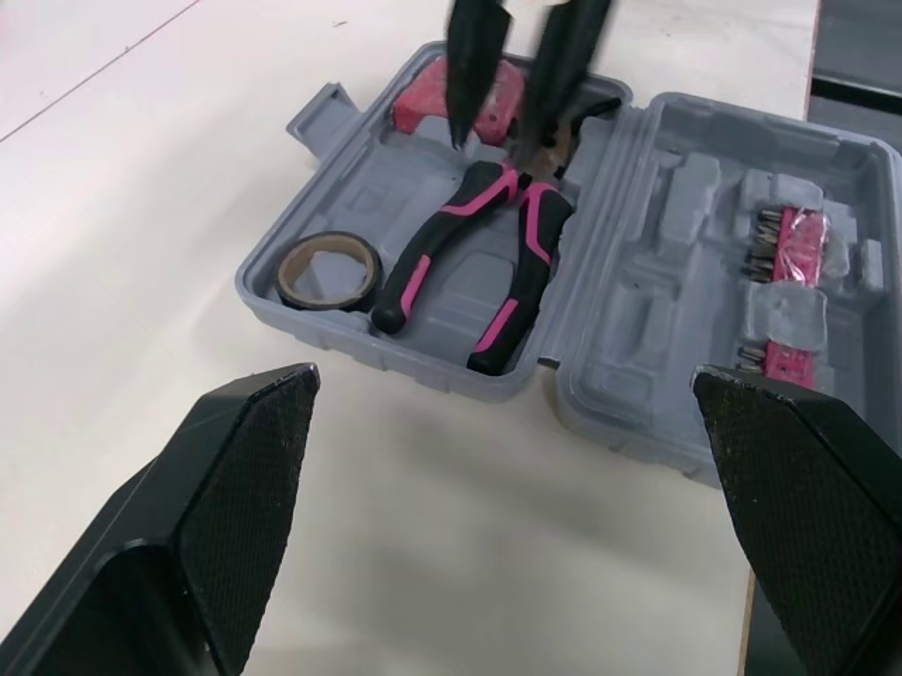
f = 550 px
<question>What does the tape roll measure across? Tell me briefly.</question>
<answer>1.7 inches or so.</answer>
